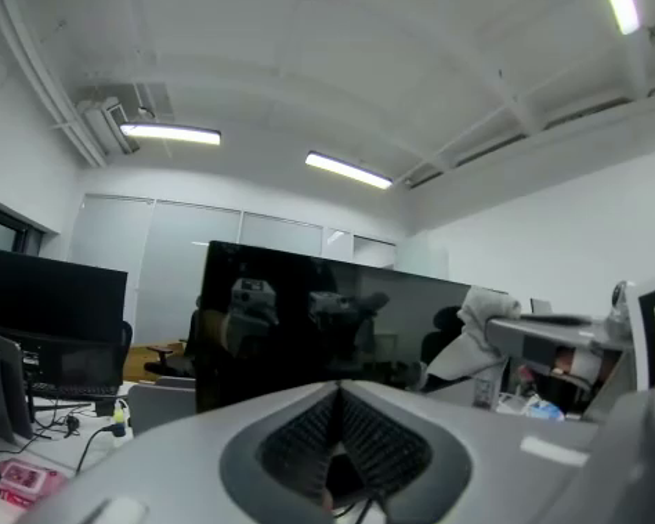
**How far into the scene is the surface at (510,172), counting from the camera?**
2.08 m.

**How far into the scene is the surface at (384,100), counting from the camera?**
2.17 m.

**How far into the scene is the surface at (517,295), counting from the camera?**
1.83 m.

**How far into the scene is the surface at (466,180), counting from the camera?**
2.74 m.

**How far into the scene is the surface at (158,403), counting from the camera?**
0.24 m.

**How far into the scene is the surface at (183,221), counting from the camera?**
2.31 m.

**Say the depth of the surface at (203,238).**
2.37 m.

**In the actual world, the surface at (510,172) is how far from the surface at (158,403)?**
3.53 m.

